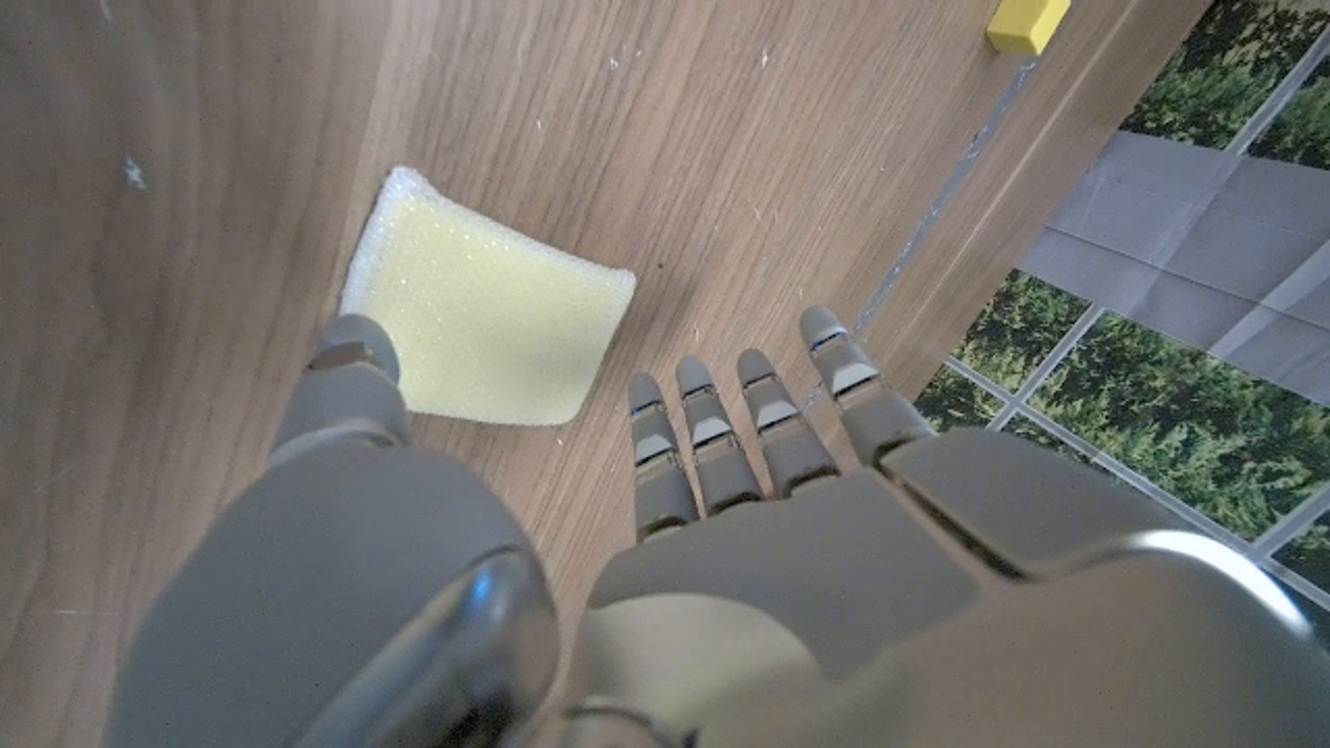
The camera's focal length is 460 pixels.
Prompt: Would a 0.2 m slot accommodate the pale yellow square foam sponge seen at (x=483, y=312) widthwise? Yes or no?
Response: yes

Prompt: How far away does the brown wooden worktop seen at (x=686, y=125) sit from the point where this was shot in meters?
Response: 0.194 m

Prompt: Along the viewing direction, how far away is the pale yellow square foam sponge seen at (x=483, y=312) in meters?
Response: 0.179 m

